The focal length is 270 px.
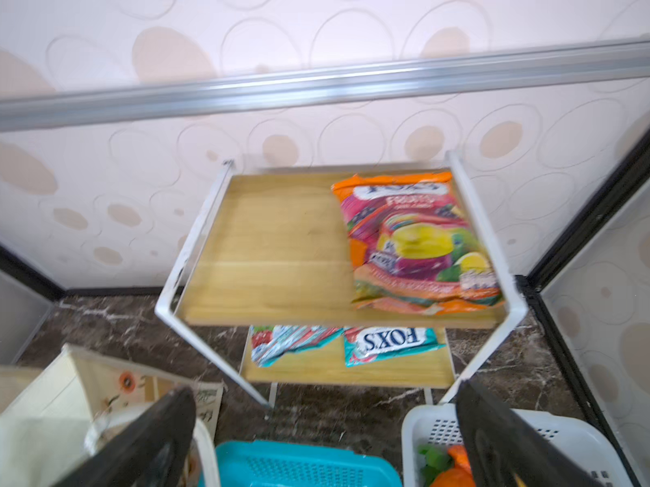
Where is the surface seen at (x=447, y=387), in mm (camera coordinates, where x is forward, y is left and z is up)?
(354, -160, -176)

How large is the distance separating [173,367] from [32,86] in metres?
0.481

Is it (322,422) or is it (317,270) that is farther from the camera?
(322,422)

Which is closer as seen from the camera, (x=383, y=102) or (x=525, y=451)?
(x=525, y=451)

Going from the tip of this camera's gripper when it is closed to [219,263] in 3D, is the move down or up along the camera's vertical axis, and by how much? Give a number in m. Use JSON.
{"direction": "up", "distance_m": 0.031}

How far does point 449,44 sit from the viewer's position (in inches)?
12.35

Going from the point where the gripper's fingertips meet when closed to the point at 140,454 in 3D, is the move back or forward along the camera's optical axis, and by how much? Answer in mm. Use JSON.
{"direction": "back", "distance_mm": 26}

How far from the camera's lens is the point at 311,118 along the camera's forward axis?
15.36 inches

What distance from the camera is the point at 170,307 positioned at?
23.4 cm

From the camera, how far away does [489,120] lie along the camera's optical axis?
15.13 inches

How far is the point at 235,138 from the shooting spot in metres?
0.417

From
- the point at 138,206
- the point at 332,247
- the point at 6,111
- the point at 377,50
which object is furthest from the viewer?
the point at 138,206

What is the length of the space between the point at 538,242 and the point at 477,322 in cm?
47.1

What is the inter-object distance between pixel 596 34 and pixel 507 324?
1.099ft

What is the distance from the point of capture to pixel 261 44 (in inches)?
12.59

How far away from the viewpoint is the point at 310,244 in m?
0.288

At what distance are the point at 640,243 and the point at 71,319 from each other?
1136mm

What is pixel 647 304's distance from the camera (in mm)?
421

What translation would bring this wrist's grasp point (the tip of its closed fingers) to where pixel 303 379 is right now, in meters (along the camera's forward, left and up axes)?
(0.277, 0.028, -0.124)

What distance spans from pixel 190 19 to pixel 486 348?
0.446m

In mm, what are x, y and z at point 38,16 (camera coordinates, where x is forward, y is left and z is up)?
(307, 322, 239)

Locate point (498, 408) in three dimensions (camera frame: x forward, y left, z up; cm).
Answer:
(7.7, -4.9, -4.4)

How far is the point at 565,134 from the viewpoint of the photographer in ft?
1.295

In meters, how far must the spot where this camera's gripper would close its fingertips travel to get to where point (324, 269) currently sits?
0.175

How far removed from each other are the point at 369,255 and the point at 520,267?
22.24 inches

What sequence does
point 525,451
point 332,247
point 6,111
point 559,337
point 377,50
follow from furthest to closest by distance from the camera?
point 559,337 > point 6,111 > point 377,50 > point 332,247 > point 525,451

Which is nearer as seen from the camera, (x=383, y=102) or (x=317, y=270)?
(x=317, y=270)
